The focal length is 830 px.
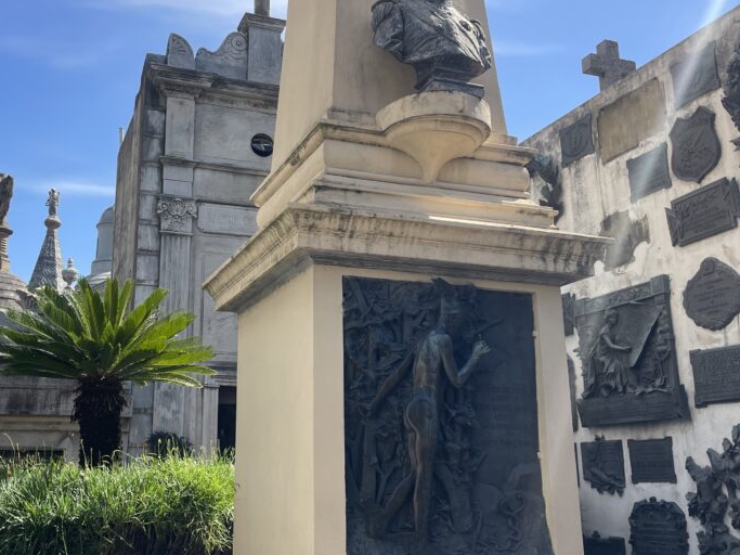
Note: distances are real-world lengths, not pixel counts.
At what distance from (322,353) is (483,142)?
1.97 m

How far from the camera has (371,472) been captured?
462cm

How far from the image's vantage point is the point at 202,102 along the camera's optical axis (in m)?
16.2

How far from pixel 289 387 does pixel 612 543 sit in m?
6.42

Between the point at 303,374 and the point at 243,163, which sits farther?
the point at 243,163

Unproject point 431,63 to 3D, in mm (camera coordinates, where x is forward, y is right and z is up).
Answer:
(5526, 399, 1405)

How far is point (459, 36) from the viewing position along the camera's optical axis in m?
5.58

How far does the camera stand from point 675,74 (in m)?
9.86

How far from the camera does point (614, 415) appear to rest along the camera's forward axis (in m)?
10.0

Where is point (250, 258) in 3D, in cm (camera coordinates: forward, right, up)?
(541, -78, 12)

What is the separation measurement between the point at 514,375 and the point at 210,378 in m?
10.1

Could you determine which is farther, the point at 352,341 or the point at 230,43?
the point at 230,43

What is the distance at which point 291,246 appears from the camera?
15.7ft

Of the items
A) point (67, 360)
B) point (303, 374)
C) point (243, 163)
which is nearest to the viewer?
point (303, 374)

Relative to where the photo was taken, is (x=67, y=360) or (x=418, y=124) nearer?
(x=418, y=124)

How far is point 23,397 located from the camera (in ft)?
40.1

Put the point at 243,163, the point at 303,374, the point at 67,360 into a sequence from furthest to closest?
the point at 243,163
the point at 67,360
the point at 303,374

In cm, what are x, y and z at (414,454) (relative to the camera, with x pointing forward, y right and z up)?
(467, 24, -99)

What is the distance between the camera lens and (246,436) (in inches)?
228

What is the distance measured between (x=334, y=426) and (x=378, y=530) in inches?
23.9

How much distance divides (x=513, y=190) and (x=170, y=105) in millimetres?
11503

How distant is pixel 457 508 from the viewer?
15.5 feet

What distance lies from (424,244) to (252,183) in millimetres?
11580
